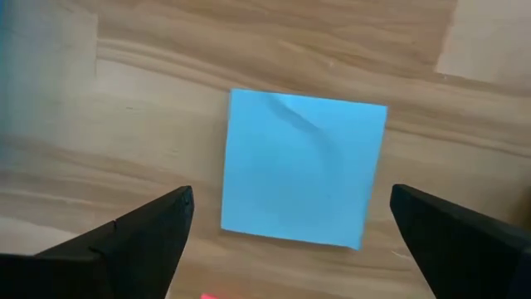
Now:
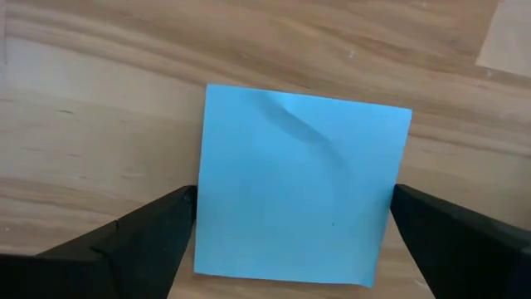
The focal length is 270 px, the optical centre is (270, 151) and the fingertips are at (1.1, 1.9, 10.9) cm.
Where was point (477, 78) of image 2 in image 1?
[437, 82]
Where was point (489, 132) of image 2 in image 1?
[451, 126]
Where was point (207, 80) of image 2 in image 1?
[229, 86]
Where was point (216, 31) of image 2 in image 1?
[235, 52]
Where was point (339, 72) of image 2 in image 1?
[323, 79]
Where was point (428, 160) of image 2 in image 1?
[402, 149]
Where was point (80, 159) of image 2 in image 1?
[139, 142]
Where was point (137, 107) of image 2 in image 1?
[181, 106]
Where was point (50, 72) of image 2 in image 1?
[123, 81]
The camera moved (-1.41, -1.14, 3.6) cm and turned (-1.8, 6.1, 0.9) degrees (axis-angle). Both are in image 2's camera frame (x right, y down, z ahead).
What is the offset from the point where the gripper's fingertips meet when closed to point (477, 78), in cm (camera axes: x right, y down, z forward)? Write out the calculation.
In image 1: (437, 82)
Lens distortion: small
With the camera's turn undone = (437, 82) rotated by (1.8, -6.1, -0.9) degrees = (400, 75)
Disparity in x = 400 - 477 = -77 px
Pixels from centre = 400 - 270 = 130 px
Depth = (focal length × move right - pixels from centre × move ahead) / disparity = (270 × (-1.41) - 130 × 3.6) / (-77) = (-380.7 - 468) / (-77) = -848.7 / (-77) = 11.0 cm
Right of the camera ≈ 8.6 cm
Down from the camera ≈ -3.0 cm
Offset = (right, down, depth) - fingertips = (8.6, -3.0, 11.0) - (1.1, 1.9, 10.9) = (7.5, -4.9, 0.1) cm
Would the fingertips close on that exact spot? no
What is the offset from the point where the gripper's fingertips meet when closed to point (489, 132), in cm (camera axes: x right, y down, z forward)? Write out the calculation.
In image 1: (451, 126)
Lens distortion: small
With the camera's turn undone = (451, 126) rotated by (1.8, -6.1, -0.9) degrees = (412, 117)
Disparity in x = 412 - 489 = -77 px
Pixels from centre = 412 - 270 = 142 px
Depth = (focal length × move right - pixels from centre × move ahead) / disparity = (270 × (-1.41) - 142 × 3.6) / (-77) = (-380.7 - 511.2) / (-77) = -891.9 / (-77) = 11.6 cm
Right of the camera = (x - centre x) × depth / focal length = (489 - 270) × 11.6 / 270 = 9.4 cm
Down from the camera = (y - centre y) × depth / focal length = (132 - 151) × 11.6 / 270 = -0.8 cm
Offset = (right, down, depth) - fingertips = (9.4, -0.8, 11.6) - (1.1, 1.9, 10.9) = (8.3, -2.7, 0.7) cm
Would the fingertips close on that exact spot? no
